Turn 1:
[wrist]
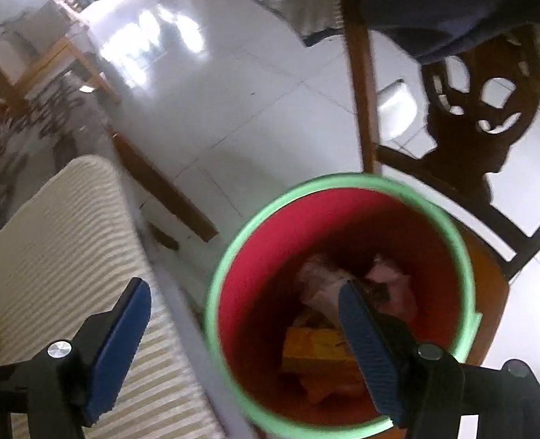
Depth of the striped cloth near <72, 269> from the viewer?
roughly 11.1 inches
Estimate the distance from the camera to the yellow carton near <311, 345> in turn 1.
roughly 15.3 inches
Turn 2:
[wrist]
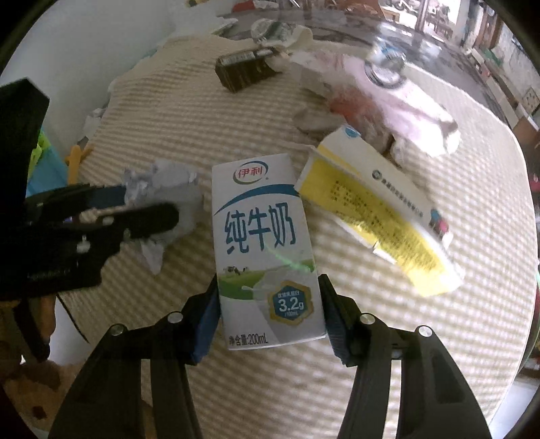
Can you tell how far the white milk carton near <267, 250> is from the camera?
roughly 4.1 inches
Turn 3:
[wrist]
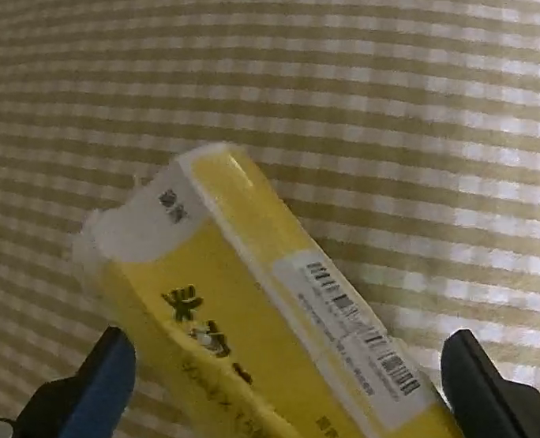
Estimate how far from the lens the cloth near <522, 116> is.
roughly 5.1 inches
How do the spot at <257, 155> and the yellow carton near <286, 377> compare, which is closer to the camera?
the yellow carton near <286, 377>
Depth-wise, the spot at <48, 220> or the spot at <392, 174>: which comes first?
the spot at <392, 174>
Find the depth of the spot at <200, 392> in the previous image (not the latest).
roughly 4.8 inches
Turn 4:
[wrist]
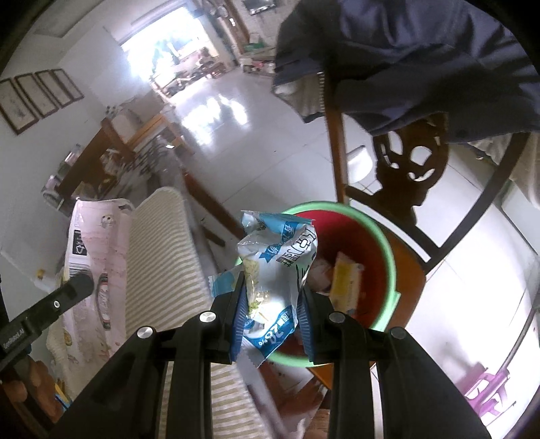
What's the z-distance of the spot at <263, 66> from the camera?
roughly 93.8 inches
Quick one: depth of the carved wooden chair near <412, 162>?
roughly 12.2 inches
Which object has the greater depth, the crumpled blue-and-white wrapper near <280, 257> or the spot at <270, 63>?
the spot at <270, 63>
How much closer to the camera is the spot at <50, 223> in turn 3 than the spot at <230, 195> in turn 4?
49.4 inches
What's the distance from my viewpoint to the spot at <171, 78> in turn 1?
roughly 71.9 inches
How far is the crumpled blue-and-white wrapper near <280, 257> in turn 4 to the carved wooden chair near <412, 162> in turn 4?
roughly 14.3 inches
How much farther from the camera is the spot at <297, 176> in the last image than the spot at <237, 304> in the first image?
37.3 inches
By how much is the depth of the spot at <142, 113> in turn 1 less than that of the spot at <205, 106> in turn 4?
37.6 inches
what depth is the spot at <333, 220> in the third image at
roughly 5.6 inches
